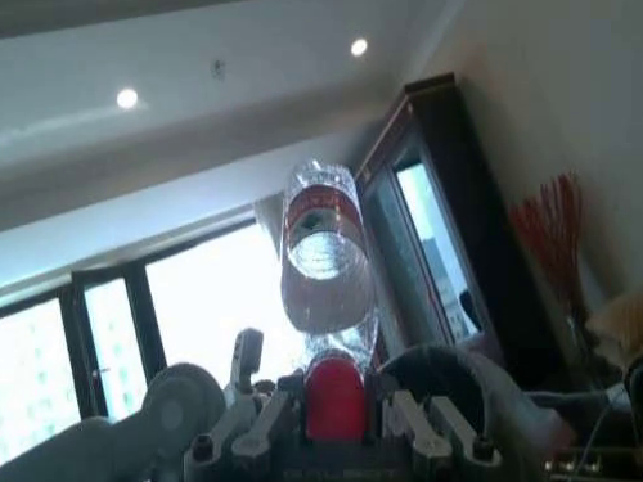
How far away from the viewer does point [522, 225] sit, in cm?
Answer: 242.8 centimetres
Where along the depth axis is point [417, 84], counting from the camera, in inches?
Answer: 113.0 inches
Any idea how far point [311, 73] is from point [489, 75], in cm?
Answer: 122.3 centimetres
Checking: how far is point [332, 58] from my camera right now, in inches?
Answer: 121.8 inches
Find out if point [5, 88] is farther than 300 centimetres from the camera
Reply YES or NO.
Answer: NO
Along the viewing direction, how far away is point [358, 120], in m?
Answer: 3.588 metres
